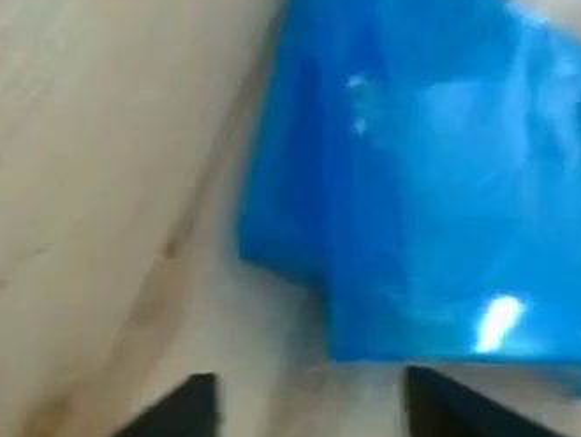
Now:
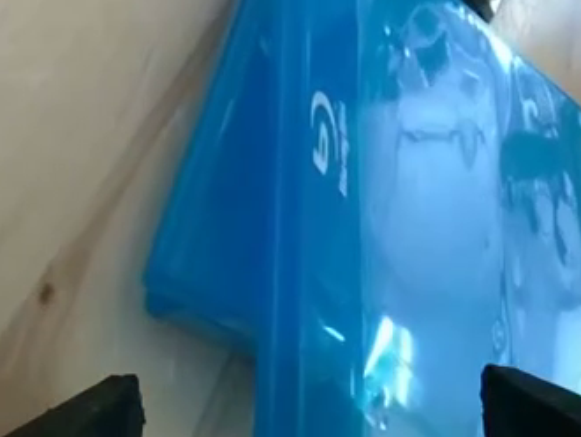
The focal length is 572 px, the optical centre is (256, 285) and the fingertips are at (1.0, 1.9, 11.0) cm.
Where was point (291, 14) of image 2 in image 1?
[325, 22]
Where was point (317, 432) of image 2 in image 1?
[377, 327]
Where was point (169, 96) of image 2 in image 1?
[239, 100]
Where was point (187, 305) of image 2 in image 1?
[273, 245]
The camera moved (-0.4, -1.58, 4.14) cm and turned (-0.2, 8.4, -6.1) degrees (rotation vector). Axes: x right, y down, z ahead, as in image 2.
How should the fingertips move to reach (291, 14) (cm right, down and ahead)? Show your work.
In image 1: (325, 22)
Lens distortion: small
Corrected for the turn = (325, 22) rotated by (0.2, -8.4, 6.1) degrees = (268, 27)
Parallax in x = 268 - 291 = -23 px
Pixels from centre = 268 - 256 = 12 px
Depth = (focal length * move right - pixels from centre * move ahead) / parallax = (572 * (-0.4) - 12 * 4.14) / (-23) = (-228.8 - 49.68) / (-23) = -278.48 / (-23) = 12.1 cm
Right of the camera = (x - centre x) * depth / focal length = (291 - 256) * 12.1 / 572 = 0.7 cm
Down from the camera = (y - centre y) * depth / focal length = (14 - 285) * 12.1 / 572 = -5.7 cm
Offset = (right, down, depth) - fingertips = (0.7, -5.7, 12.1) - (1.0, 1.9, 11.0) = (-0.3, -7.6, 1.1) cm
Between the fingers? no
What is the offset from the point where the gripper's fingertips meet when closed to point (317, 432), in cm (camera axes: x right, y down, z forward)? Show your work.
In image 1: (377, 327)
Lens distortion: small
Corrected for the turn = (377, 327) rotated by (0.2, -8.4, 6.1) degrees = (287, 332)
Parallax in y = 332 - 432 = -100 px
Pixels from centre = 332 - 285 = 47 px
Depth = (focal length * move down - pixels from centre * move ahead) / parallax = (572 * (-1.58) - 47 * 4.14) / (-100) = (-903.76 - 194.58) / (-100) = -1098.34 / (-100) = 11.0 cm
Right of the camera = (x - centre x) * depth / focal length = (317 - 256) * 11.0 / 572 = 1.2 cm
Down from the camera = (y - centre y) * depth / focal length = (432 - 285) * 11.0 / 572 = 2.8 cm
Offset = (right, down, depth) - fingertips = (1.2, 2.8, 11.0) - (1.0, 1.9, 11.0) = (0.2, 0.9, 0.0) cm
Between the fingers? yes
